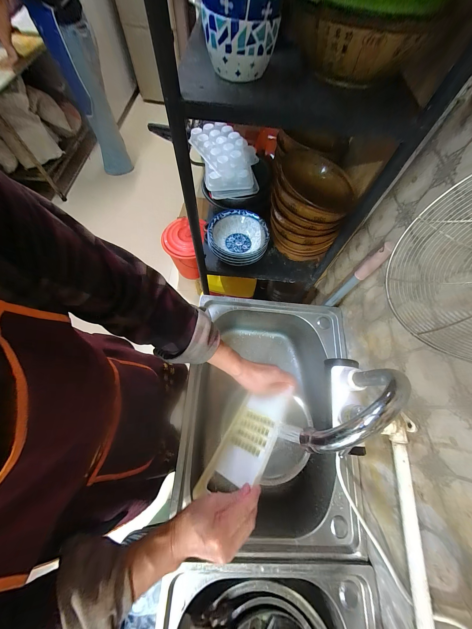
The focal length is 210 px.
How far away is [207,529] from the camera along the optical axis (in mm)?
284

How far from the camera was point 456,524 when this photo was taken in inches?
10.73

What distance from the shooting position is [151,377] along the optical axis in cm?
49.5

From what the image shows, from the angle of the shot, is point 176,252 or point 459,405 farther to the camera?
point 176,252

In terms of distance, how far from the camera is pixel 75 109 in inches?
72.30

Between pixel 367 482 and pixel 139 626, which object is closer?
pixel 367 482

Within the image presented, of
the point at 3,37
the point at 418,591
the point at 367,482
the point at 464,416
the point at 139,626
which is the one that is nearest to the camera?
the point at 464,416

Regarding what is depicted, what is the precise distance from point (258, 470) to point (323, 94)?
62.2cm

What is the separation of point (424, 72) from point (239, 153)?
398 millimetres

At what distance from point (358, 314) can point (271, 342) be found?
0.312 metres

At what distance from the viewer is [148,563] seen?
278 millimetres

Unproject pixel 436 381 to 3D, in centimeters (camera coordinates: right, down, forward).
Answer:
(28.9, 9.7, 30.2)

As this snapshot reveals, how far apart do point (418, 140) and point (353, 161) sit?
0.338 metres

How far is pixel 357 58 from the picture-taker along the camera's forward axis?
0.286m

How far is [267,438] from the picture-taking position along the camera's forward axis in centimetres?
40.1

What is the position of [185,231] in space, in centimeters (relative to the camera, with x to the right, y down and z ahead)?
(-32.8, -54.5, 137.5)

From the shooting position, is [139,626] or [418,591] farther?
[139,626]

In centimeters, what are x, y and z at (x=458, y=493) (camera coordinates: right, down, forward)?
(29.0, 23.2, 27.3)

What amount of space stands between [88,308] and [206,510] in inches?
12.90

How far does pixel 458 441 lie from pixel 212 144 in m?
0.824

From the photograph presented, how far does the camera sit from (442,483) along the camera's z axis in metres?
0.292

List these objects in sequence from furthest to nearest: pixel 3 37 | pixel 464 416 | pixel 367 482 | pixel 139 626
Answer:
pixel 3 37, pixel 139 626, pixel 367 482, pixel 464 416

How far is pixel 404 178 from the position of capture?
1.297 ft
